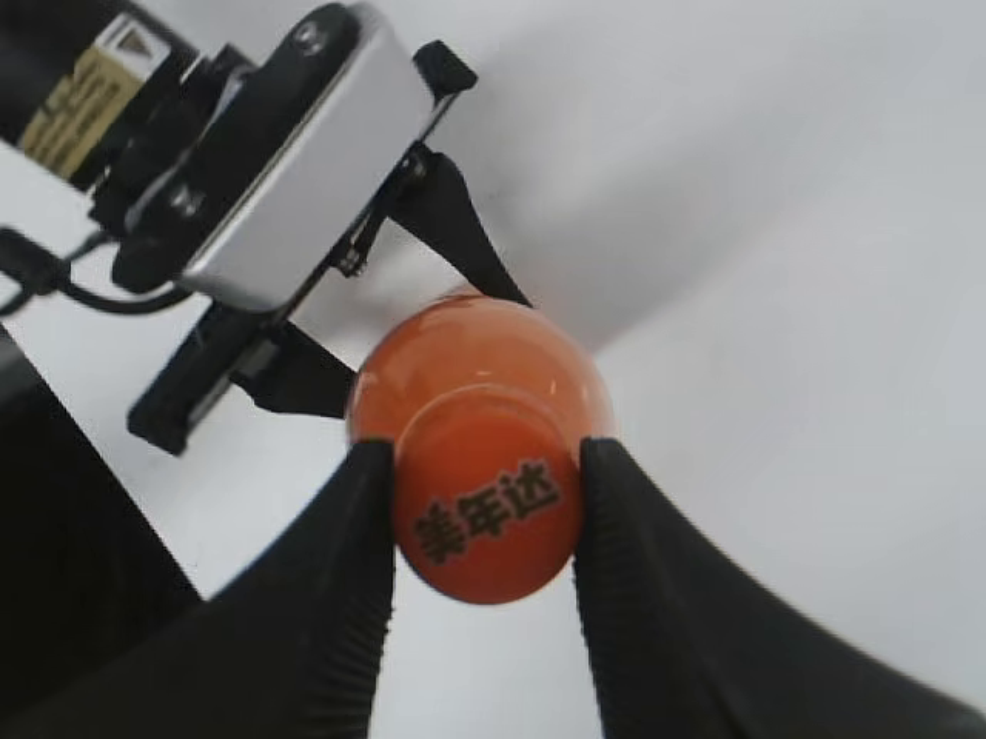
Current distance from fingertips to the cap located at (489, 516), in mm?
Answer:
~10mm
